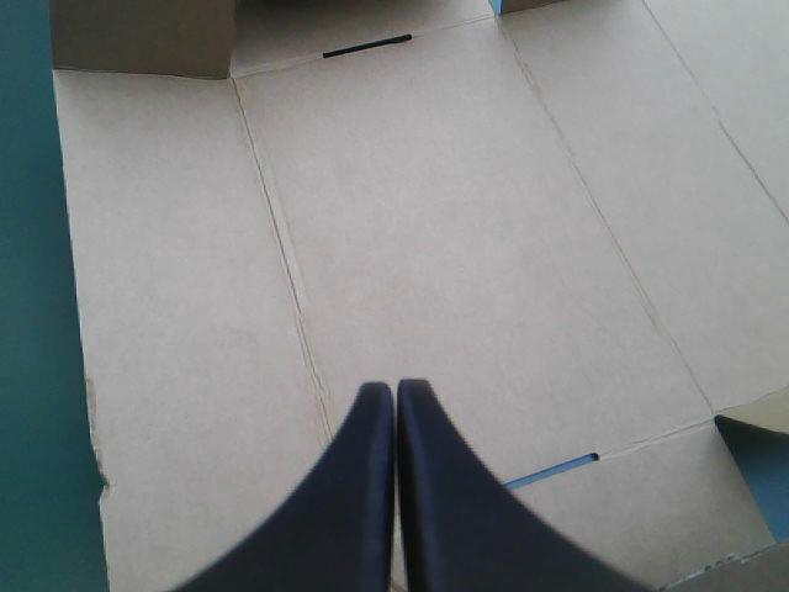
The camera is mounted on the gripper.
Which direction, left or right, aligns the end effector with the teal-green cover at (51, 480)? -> left
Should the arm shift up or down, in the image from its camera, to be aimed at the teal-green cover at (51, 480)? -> down
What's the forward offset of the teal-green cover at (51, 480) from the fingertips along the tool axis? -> 0.13 m
